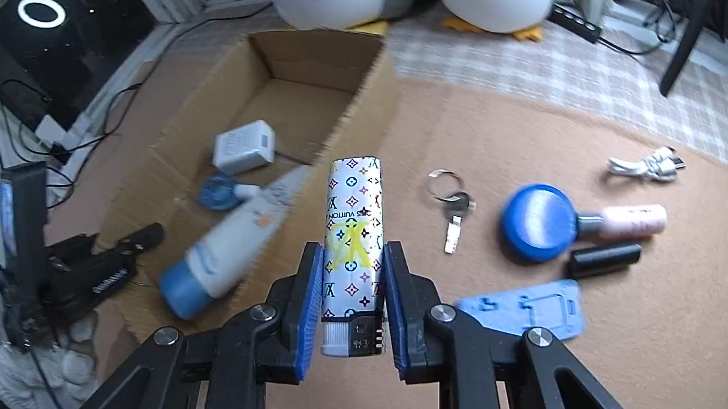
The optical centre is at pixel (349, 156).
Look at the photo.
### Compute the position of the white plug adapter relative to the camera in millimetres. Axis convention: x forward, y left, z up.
(255, 89, 19)

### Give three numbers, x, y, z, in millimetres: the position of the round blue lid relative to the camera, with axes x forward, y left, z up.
(171, -113, -32)

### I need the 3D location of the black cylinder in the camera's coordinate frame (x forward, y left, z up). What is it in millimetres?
(143, -153, -55)

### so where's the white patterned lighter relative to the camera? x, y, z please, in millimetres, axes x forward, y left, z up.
(115, -1, -26)

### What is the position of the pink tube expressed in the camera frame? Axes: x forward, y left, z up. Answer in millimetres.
(144, -171, -33)

